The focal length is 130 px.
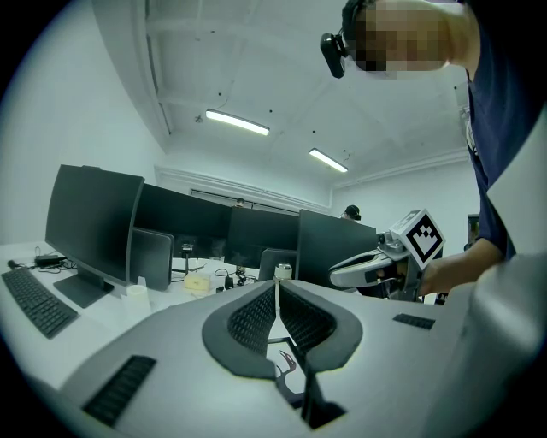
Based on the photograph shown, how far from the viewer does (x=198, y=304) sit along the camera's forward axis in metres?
0.06

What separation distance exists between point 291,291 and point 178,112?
12.707 ft

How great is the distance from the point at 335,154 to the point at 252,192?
248.4 cm

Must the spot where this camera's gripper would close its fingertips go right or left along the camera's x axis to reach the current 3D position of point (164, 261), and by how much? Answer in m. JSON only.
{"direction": "left", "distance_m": 0.455}

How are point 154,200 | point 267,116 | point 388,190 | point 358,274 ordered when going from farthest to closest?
point 388,190, point 267,116, point 154,200, point 358,274

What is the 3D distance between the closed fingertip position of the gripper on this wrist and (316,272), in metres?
0.37

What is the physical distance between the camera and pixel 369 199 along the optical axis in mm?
3015

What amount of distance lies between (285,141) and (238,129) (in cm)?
119.0

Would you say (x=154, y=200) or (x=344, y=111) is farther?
(x=344, y=111)

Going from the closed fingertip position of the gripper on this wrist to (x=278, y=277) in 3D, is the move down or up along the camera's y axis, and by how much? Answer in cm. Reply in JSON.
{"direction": "down", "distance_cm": 19.6}

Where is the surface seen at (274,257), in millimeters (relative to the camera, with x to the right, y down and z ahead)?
(1, 189, 597)

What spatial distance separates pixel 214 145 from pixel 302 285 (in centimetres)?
376.0

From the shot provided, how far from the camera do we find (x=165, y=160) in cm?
248.1

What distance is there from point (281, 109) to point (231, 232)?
105.60 inches

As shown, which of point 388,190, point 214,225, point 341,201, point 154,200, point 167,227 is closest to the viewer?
point 154,200

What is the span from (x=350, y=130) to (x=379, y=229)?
7.895ft

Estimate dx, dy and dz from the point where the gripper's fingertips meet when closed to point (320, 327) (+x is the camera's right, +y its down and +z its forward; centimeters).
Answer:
(1.9, 0.9, -5.1)

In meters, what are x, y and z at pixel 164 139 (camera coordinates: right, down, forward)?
(-2.706, -1.951, 2.303)

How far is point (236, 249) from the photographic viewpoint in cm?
76.2

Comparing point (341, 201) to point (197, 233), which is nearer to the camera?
point (197, 233)

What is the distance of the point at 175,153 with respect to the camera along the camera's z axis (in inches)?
101.48

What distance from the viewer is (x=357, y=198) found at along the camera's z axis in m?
3.35

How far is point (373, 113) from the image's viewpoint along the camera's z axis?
1.68 metres

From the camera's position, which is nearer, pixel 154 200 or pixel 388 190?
pixel 154 200

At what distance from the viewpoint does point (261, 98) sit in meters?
1.94

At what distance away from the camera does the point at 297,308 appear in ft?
0.26

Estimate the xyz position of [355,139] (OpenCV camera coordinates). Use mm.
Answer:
(1915, -1866, 2467)
